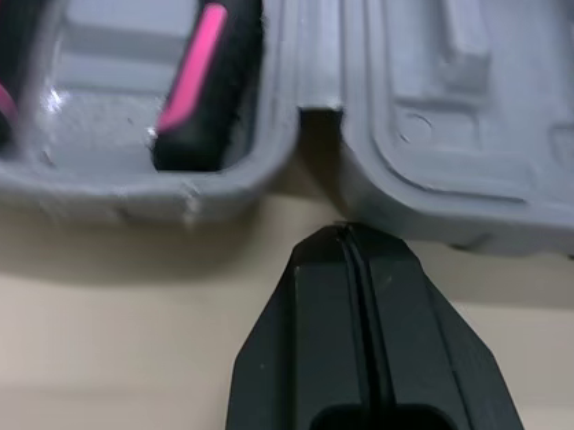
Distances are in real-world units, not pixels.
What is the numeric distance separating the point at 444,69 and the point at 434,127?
0.051 feet

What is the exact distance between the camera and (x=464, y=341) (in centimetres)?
6.8

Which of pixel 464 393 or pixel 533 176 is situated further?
pixel 533 176

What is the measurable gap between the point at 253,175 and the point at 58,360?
0.152ft

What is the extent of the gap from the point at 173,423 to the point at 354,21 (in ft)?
0.264

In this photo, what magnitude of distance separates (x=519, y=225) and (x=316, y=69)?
4.4 centimetres

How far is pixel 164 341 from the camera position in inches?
3.75

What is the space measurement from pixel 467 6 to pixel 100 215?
3.63 inches

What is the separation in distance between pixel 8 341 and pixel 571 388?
10.0 centimetres

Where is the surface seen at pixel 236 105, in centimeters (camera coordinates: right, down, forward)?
(-0.9, -2.0, 9.8)

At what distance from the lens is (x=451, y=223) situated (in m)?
0.090

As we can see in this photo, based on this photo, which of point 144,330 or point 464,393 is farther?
point 144,330

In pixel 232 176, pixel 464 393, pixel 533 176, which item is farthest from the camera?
pixel 533 176

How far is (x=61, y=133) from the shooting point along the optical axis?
103 mm

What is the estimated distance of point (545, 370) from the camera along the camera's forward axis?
98 mm

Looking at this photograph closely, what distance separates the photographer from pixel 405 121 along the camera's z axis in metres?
0.105

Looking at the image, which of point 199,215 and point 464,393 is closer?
point 464,393

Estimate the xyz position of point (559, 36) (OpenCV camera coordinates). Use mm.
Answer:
(64, -42, 123)

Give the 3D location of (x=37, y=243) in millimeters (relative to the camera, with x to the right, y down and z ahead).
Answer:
(-45, 5, 99)

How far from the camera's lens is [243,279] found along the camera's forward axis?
0.327ft

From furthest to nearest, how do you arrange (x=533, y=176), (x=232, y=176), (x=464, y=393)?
(x=533, y=176) → (x=232, y=176) → (x=464, y=393)

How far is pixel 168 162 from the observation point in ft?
0.300

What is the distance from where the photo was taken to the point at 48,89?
4.18 inches
